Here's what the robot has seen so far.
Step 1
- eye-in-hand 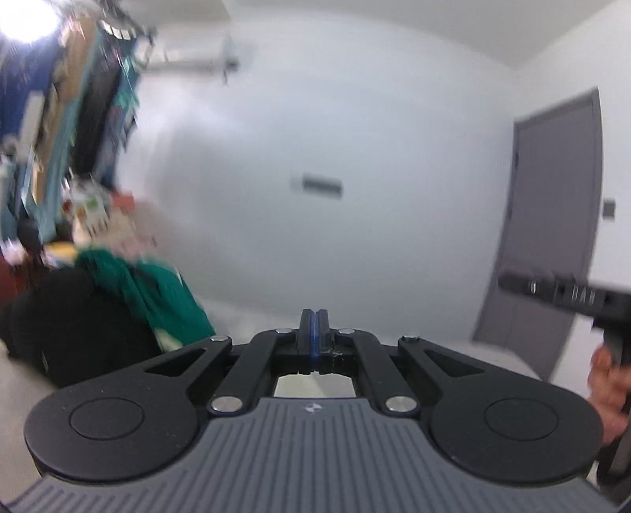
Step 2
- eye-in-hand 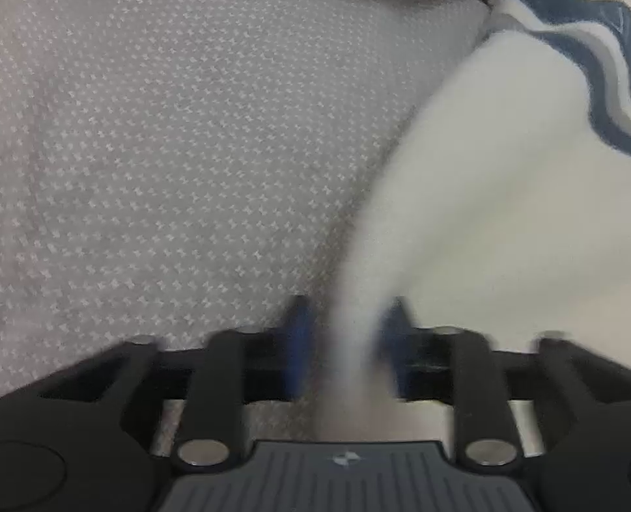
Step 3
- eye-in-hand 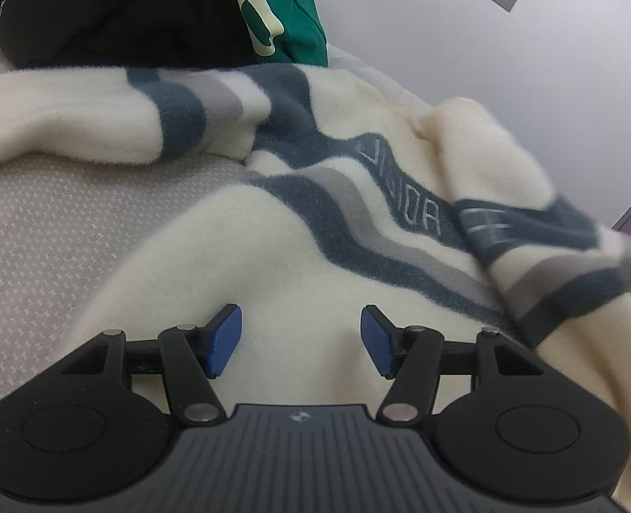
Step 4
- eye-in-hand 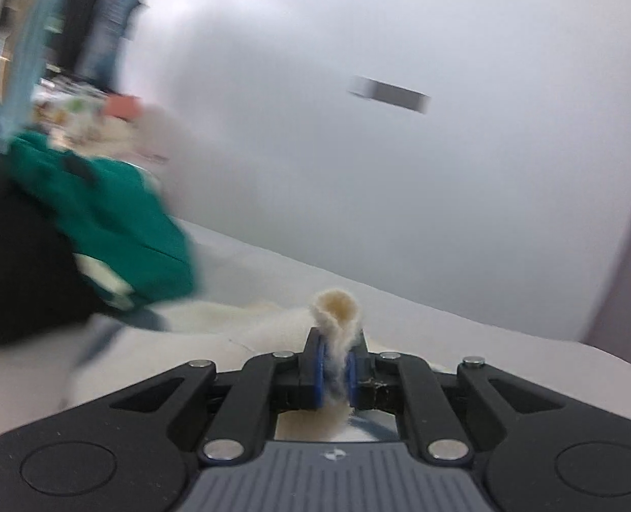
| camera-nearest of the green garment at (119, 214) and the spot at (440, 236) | the green garment at (119, 214) |
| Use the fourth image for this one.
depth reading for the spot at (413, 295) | 1.8 metres |
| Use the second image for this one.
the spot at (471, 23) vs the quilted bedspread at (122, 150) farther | the spot at (471, 23) |
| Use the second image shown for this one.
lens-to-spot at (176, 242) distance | 0.2 metres |
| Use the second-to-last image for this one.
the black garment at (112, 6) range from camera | 0.2 metres |
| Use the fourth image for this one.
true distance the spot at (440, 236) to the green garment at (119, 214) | 1.5 metres |
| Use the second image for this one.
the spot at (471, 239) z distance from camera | 0.2 metres |
